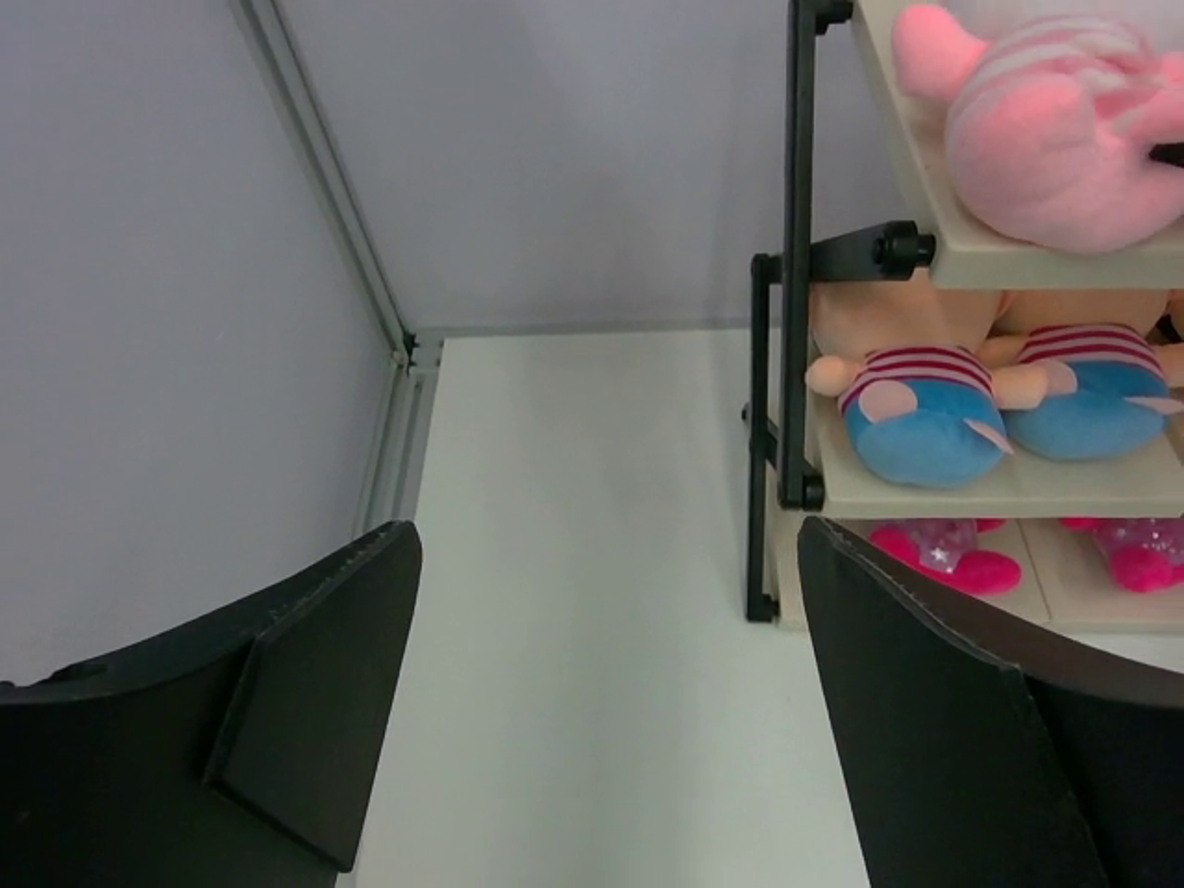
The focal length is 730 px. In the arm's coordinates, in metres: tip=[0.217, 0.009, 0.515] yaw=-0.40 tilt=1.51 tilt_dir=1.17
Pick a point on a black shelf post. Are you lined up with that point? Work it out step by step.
Black shelf post: at (890, 250)
Where the gripper would land if lowered vertically: (642, 857)
Error right in the picture ≈ 0.116 m
Error up in the picture ≈ 0.173 m
Picture right, in the arm's axes = (cos(yaw), sin(yaw)) = (cos(-0.40), sin(-0.40)) = (0.921, -0.389)
Picture up, in the arm's axes = (-sin(yaw), cos(yaw)) = (0.389, 0.921)
Move = error right × picture right + error up × picture up = 0.116 × (0.921, -0.389) + 0.173 × (0.389, 0.921) = (0.174, 0.114) m
Target = tip + move = (0.217, 0.009) + (0.174, 0.114) = (0.391, 0.123) m
Length of the move = √(0.174² + 0.114²) = 0.208 m
Lined up (within 0.02 m)? 0.208 ≥ 0.02, so no
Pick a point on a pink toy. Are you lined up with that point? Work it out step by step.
Pink toy: at (1059, 106)
Where the gripper would land if lowered vertically: (642, 857)
Error right in the picture ≈ 0.153 m
Error up in the picture ≈ 0.162 m
Picture right, in the arm's axes = (cos(yaw), sin(yaw)) = (cos(-0.40), sin(-0.40)) = (0.921, -0.389)
Picture up, in the arm's axes = (-sin(yaw), cos(yaw)) = (0.389, 0.921)
Move = error right × picture right + error up × picture up = 0.153 × (0.921, -0.389) + 0.162 × (0.389, 0.921) = (0.204, 0.090) m
Target = tip + move = (0.217, 0.009) + (0.204, 0.090) = (0.421, 0.099) m
Length of the move = √(0.204² + 0.090²) = 0.223 m
Lined up (within 0.02 m)? 0.223 ≥ 0.02, so no
